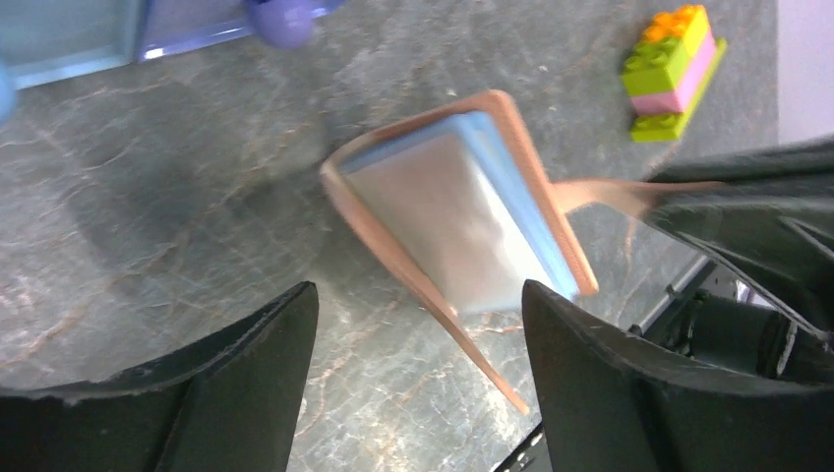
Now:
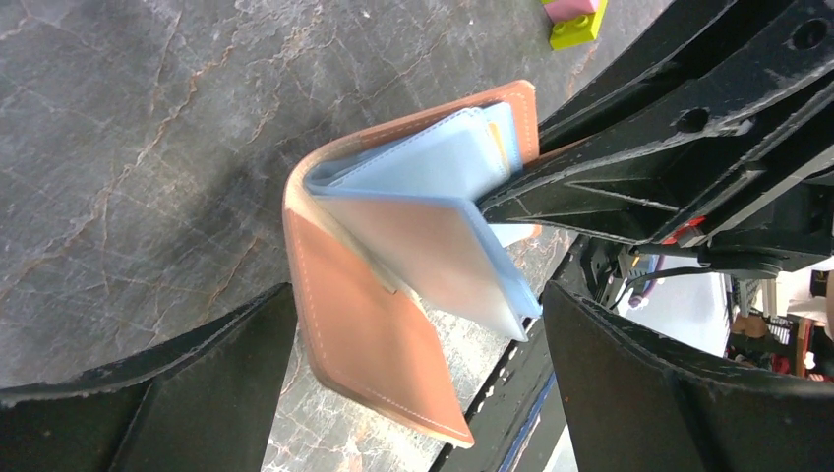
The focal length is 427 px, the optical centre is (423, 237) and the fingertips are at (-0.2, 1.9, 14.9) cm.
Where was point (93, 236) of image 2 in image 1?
[171, 261]
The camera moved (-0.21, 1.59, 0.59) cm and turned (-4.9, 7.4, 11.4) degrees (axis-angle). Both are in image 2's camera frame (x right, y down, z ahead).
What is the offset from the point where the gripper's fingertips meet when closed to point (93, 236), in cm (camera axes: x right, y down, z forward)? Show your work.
Same point in image 1: (171, 261)
Lens distortion: small
Corrected for the turn = (171, 261) rotated by (4.9, -7.4, -11.4) degrees = (100, 284)
Shift in y = 284 - 236 = 48 px
Pixels from centre = 284 - 237 = 47 px
Depth = (focal length * move down - pixels from centre * move ahead) / shift = (427 * 1.59 - 47 * 0.59) / 48 = (678.93 - 27.73) / 48 = 651.2 / 48 = 13.6 cm
Right of the camera ≈ -10.7 cm
Down from the camera ≈ 0.0 cm
From the fingertips = (right, down, depth) - fingertips = (-10.7, 0.0, 13.6) - (-0.2, 1.9, 14.9) = (-10.5, -1.9, -1.3) cm
If I closed now, would that point be between the fingertips? no
